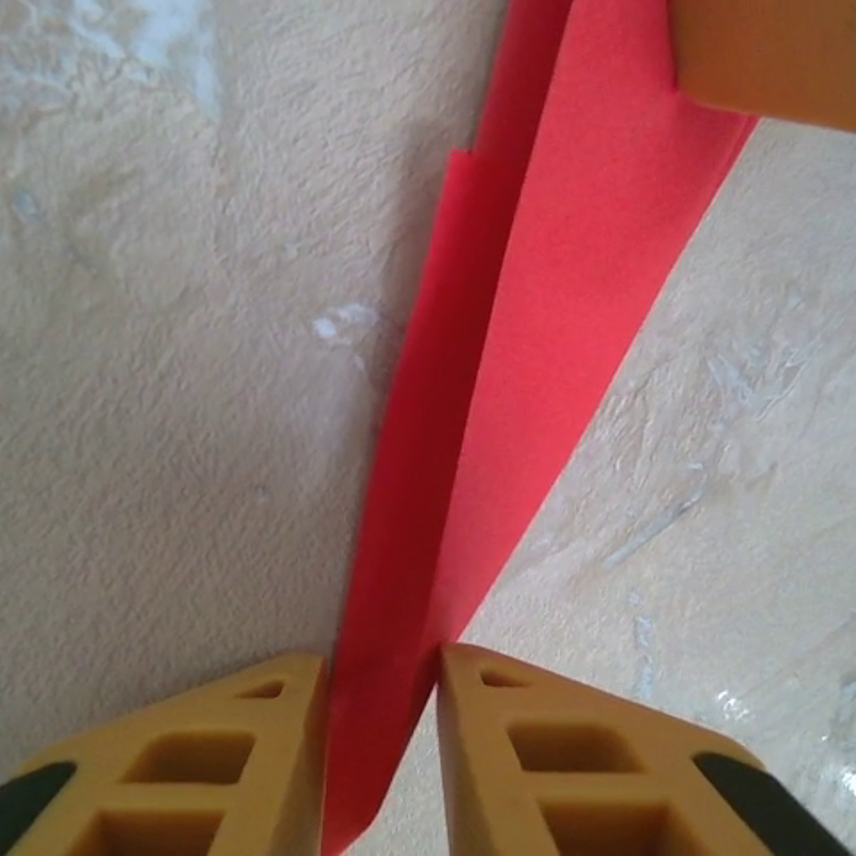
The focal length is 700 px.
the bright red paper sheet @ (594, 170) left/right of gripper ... Right
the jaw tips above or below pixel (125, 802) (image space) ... Above
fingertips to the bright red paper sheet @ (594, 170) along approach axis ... 0.03 m
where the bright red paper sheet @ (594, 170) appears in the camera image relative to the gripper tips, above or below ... Above
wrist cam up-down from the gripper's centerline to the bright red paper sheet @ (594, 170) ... Up 0.06 m
